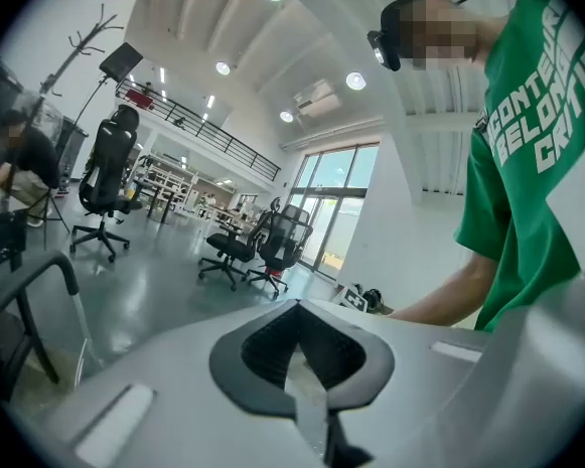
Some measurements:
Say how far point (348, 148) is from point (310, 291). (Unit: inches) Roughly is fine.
Best guess: 167 in.

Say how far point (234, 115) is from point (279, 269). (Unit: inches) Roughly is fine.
Best guess: 195 in.

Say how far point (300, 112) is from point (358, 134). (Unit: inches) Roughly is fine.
Best guess: 82 in.

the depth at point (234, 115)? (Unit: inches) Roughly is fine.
It's about 153 in away.

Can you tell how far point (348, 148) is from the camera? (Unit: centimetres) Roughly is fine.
Point (348, 148) sits about 414 cm away.

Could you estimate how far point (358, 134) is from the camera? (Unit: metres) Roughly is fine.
The depth is 3.71 m.

